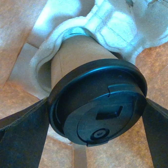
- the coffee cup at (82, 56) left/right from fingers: left by 1.3 centimeters
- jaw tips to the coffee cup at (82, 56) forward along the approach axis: 2.6 centimeters
